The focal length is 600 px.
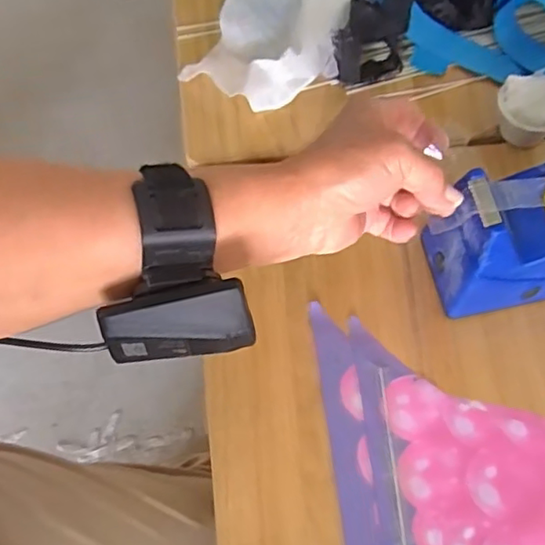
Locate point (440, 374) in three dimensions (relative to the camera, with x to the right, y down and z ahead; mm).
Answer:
(116, 71, 402)

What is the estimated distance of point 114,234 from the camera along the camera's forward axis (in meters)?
0.29

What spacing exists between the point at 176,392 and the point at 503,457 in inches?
24.89

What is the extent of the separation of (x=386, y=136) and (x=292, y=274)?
5.53 inches

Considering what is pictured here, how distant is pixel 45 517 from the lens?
14.72 inches

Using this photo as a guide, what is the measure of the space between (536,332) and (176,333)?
26.3 centimetres

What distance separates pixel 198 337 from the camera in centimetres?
28.7

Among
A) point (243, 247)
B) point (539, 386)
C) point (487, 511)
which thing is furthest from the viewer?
point (539, 386)

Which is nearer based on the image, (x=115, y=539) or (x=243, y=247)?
(x=243, y=247)

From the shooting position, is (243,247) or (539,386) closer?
(243,247)

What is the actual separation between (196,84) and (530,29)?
0.29 m

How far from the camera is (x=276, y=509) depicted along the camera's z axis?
36.5 centimetres

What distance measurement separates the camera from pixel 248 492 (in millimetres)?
370

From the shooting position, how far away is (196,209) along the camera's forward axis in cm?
29.2

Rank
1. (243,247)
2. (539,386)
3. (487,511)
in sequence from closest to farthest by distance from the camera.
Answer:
(243,247) < (487,511) < (539,386)

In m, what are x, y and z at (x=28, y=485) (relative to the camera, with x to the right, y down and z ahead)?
(-0.157, 0.140, 0.386)

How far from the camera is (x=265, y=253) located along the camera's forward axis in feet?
1.08

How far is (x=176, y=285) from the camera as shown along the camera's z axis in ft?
0.97

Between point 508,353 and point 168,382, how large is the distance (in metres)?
0.63

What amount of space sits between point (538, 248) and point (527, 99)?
0.506ft

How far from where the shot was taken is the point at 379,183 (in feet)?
1.07

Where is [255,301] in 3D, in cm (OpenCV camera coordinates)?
(-1.1, 2.3, 43.5)
